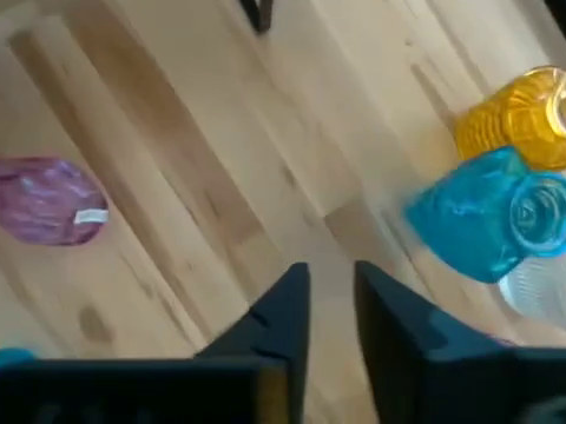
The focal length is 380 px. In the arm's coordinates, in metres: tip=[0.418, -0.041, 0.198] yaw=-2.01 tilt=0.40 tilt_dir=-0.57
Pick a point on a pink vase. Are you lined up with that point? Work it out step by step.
Pink vase: at (45, 200)
Going straight down, the gripper lands at: (293, 245)
Gap right in the image ≈ -0.165 m
Gap up in the image ≈ 0.031 m
Image right, in the arm's axes = (cos(yaw), sin(yaw)) = (cos(-2.01), sin(-2.01)) = (-0.425, -0.905)
Image up, in the arm's axes = (-sin(yaw), cos(yaw)) = (0.905, -0.425)
Move = gap right × image right + gap up × image up = -0.165 × (-0.425, -0.905) + 0.031 × (0.905, -0.425) = (0.098, 0.136) m
Target = tip + move = (0.418, -0.041) + (0.098, 0.136) = (0.516, 0.095) m
Length of the move = √(0.098² + 0.136²) = 0.168 m
Lined up (within 0.02 m)? 0.168 ≥ 0.02, so no
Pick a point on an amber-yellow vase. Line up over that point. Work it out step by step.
Amber-yellow vase: at (548, 116)
Going straight down, the gripper lands at: (293, 245)
Gap right in the image ≈ 0.157 m
Gap up in the image ≈ 0.085 m
Image right, in the arm's axes = (cos(yaw), sin(yaw)) = (cos(-2.01), sin(-2.01)) = (-0.425, -0.905)
Image up, in the arm's axes = (-sin(yaw), cos(yaw)) = (0.905, -0.425)
Move = gap right × image right + gap up × image up = 0.157 × (-0.425, -0.905) + 0.085 × (0.905, -0.425) = (0.010, -0.178) m
Target = tip + move = (0.418, -0.041) + (0.010, -0.178) = (0.428, -0.219) m
Length of the move = √(0.010² + (-0.178)²) = 0.178 m
Lined up before the move (within 0.02 m)? 0.178 ≥ 0.02, so no
